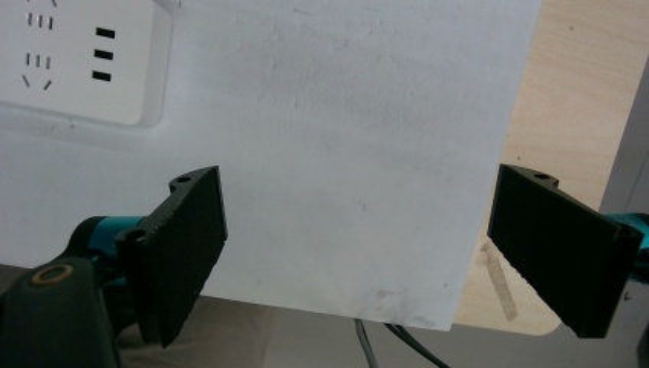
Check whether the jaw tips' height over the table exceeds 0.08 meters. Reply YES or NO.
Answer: YES
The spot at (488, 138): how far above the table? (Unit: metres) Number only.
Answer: 0.019
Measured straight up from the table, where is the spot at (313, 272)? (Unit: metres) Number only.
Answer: 0.018
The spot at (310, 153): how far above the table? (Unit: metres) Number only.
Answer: 0.018
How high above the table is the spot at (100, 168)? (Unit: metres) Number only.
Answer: 0.017
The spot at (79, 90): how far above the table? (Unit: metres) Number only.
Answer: 0.046
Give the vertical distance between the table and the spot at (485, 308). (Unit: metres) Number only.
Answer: 0.000
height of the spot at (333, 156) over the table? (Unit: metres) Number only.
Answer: 0.018
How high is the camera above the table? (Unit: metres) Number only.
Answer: 0.284
